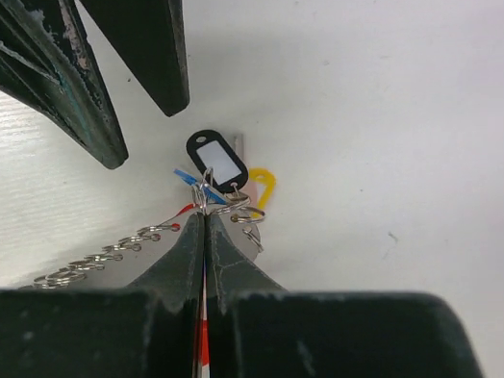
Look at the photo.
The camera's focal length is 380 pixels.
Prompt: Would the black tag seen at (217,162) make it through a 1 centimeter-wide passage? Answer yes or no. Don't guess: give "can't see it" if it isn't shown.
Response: No

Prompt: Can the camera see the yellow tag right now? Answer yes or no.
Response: Yes

